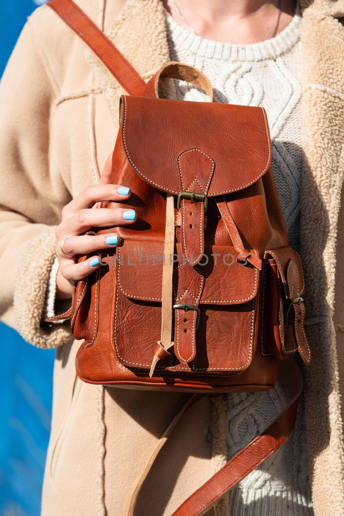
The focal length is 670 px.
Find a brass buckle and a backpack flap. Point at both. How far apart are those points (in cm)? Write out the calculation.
Brass buckle: at (192, 198), depth ~ 62.1 cm
Backpack flap: at (194, 153), depth ~ 64.0 cm
Offset across the image ~ 4.5 cm
Depth offset = 64.0 - 62.1 = 1.9 cm
Distance = sqrt(offset across the image**2 + depth offset**2) = sqrt(4.5**2 + 1.9**2) = 4.9 cm
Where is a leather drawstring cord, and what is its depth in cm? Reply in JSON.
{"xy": [166, 286], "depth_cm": 60.7}
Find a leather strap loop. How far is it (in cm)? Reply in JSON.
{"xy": [178, 74], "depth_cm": 73.4}
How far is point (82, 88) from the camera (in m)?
0.760
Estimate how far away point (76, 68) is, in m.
0.767
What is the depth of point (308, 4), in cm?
83.4
